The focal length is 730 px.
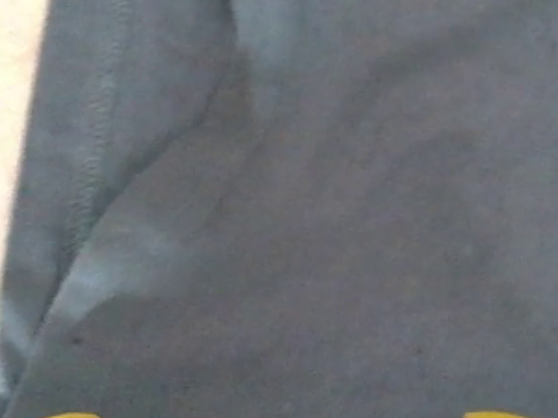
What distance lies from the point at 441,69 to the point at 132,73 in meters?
0.090

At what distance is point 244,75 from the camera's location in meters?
0.199

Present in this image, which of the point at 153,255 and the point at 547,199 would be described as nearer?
the point at 153,255

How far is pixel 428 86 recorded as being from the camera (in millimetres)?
214

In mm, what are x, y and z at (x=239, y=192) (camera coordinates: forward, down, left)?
(200, -5, 11)

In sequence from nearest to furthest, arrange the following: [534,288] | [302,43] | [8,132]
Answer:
[8,132] → [302,43] → [534,288]

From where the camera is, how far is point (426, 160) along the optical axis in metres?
0.214

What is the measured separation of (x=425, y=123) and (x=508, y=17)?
4.4 cm

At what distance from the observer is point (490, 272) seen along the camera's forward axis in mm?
220

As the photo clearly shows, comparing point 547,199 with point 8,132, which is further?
point 547,199

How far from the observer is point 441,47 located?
21.5 cm

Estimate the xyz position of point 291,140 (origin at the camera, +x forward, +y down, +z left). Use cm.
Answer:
(20.3, -1.9, -0.3)

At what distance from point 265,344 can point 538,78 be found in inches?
4.57

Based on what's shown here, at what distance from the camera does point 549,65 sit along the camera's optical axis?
0.225 meters

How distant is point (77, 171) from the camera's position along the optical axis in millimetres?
188

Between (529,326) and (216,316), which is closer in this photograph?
(216,316)

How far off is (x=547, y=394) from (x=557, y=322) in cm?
2.2

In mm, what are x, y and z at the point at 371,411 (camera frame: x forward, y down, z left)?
(210, 57, -26)

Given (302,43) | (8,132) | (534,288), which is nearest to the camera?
(8,132)

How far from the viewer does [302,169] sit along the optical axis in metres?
0.204

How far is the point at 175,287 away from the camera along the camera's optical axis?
195 millimetres

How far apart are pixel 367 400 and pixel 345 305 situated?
0.028 metres

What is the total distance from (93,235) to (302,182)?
0.058 metres
